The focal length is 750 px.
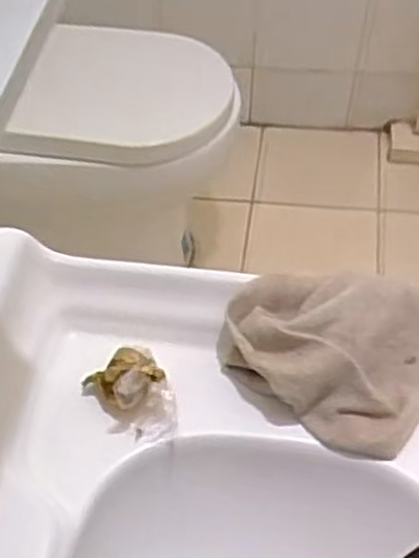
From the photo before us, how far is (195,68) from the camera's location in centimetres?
154.6

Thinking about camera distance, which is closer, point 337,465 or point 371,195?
point 337,465

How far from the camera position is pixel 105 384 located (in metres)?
0.61

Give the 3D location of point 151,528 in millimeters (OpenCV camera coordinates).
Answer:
(-47, 207, 603)

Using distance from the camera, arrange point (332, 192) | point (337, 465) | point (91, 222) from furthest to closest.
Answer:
point (332, 192)
point (91, 222)
point (337, 465)

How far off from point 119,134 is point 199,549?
43.16 inches

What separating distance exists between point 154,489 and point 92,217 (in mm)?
1026

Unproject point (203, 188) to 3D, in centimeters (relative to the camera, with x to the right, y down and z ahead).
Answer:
(-1.9, -21.5, 189.6)

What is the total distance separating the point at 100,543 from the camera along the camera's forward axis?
0.59 meters

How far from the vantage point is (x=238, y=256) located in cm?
200.6

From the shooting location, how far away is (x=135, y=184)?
147.6 cm

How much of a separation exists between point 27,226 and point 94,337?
0.94 meters

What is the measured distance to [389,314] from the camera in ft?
2.10

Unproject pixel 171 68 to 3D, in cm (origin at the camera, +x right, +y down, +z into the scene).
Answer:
(-7.8, -40.1, 153.8)

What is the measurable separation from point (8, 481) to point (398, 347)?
337 millimetres

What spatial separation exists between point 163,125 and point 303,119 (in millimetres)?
724

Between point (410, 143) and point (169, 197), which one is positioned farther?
point (410, 143)

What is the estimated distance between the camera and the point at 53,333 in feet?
2.15

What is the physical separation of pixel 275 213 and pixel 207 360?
1370mm

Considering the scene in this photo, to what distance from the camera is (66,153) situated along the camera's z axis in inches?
55.08

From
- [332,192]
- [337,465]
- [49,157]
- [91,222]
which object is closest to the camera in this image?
[337,465]

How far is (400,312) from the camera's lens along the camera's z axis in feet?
2.10

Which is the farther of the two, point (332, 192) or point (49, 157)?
point (332, 192)
